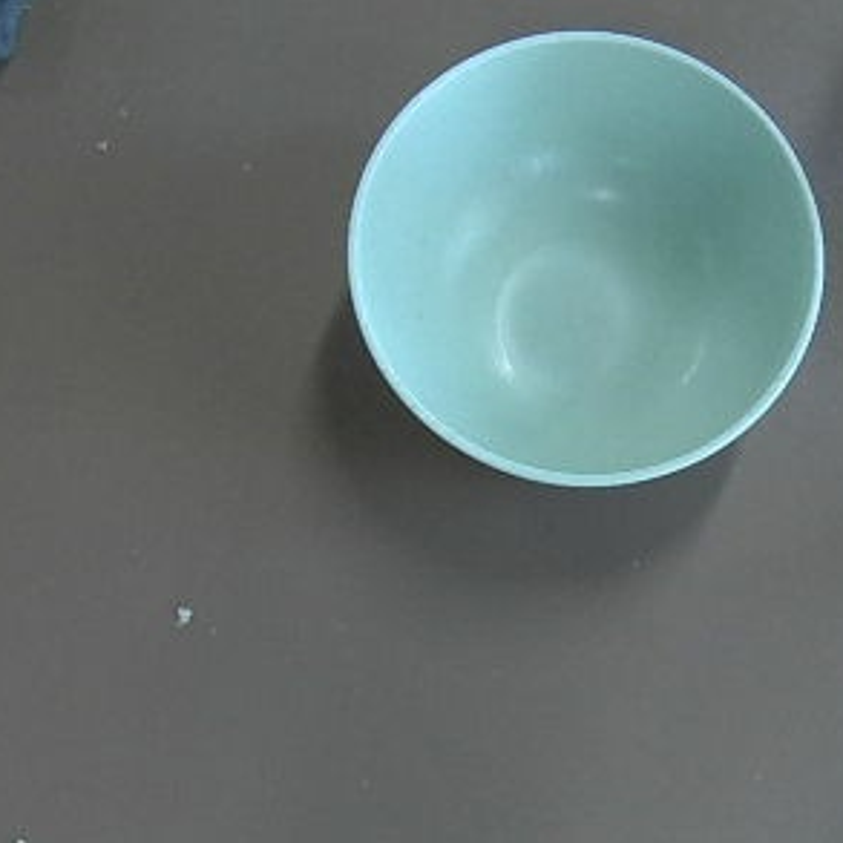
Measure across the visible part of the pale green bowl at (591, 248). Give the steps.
Real size: about 13.3 cm
Edge pixels: (349, 258), (821, 258)
Apparent size = 821 - 349 = 472 px
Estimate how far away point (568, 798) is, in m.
0.408
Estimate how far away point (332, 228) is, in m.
0.430
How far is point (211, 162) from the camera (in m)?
0.432
